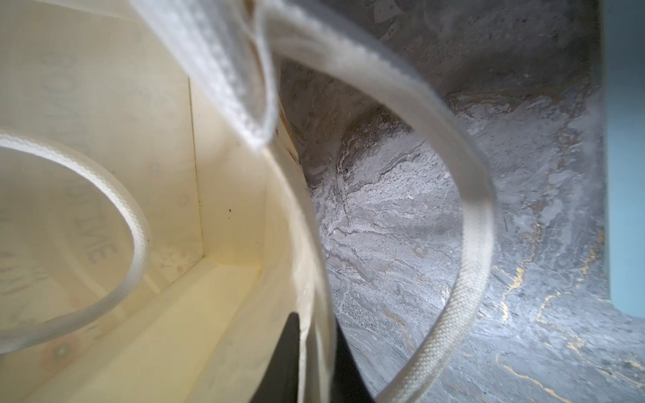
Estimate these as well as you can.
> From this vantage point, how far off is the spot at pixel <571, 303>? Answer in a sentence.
The camera is separated from the spot at pixel <571, 303> by 6.2 in.
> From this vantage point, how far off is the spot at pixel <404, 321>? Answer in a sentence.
The camera is separated from the spot at pixel <404, 321> by 10.4 in.
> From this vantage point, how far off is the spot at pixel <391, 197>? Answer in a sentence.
The camera is separated from the spot at pixel <391, 197> by 10.0 in.
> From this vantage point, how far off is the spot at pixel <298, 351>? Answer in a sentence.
The camera is separated from the spot at pixel <298, 351> by 2.9 in.
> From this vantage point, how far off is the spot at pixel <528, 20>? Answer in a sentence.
The camera is separated from the spot at pixel <528, 20> by 6.1 in.
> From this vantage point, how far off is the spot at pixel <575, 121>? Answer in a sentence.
The camera is separated from the spot at pixel <575, 121> by 5.7 in.
